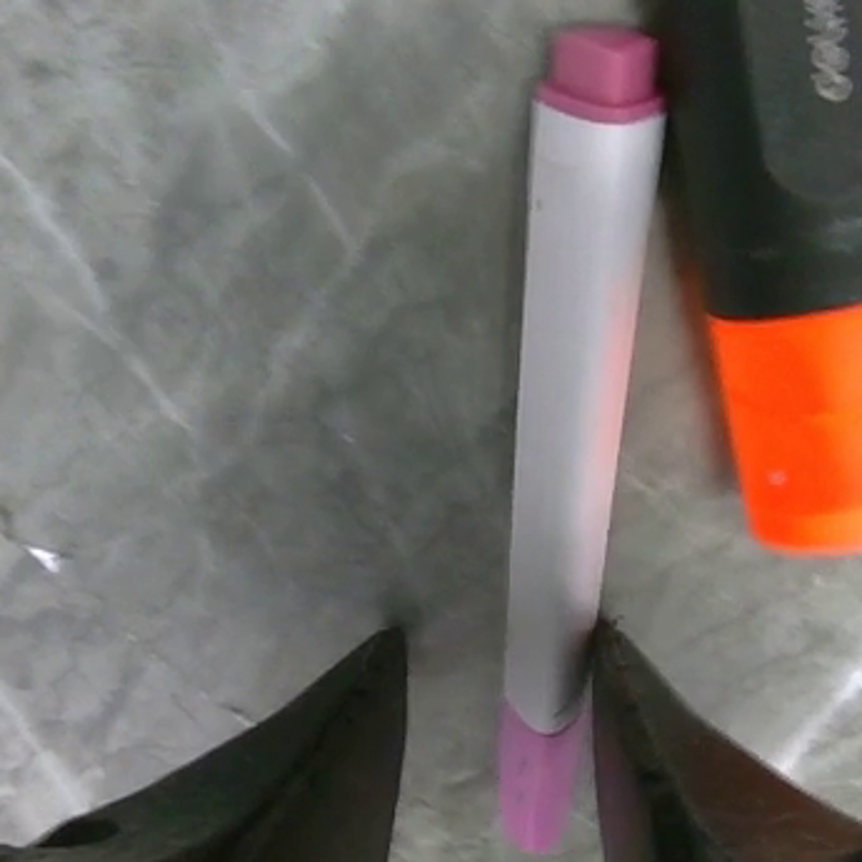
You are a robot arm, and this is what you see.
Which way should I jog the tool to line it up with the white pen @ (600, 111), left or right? Right
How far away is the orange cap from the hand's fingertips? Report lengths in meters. ~0.066m
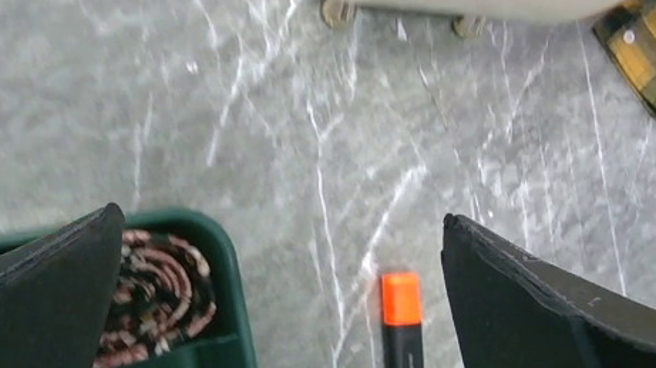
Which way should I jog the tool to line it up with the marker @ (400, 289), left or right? Right
